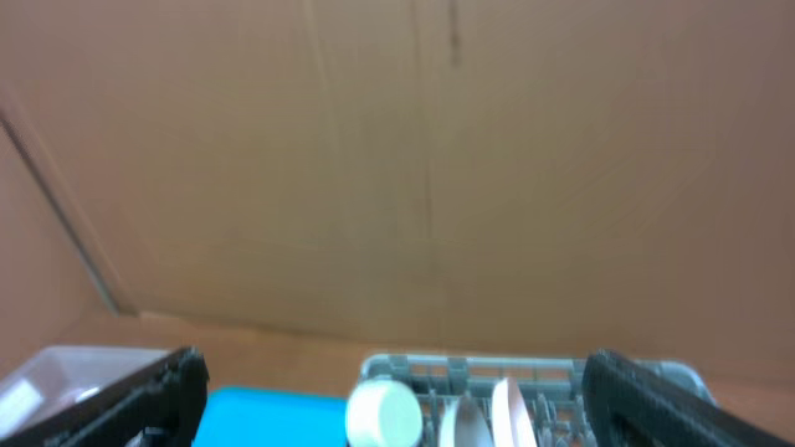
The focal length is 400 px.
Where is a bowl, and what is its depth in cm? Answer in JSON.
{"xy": [381, 411], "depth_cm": 54.3}
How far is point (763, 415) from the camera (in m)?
0.602
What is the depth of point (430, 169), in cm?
61.0
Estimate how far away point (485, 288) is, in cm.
69.5
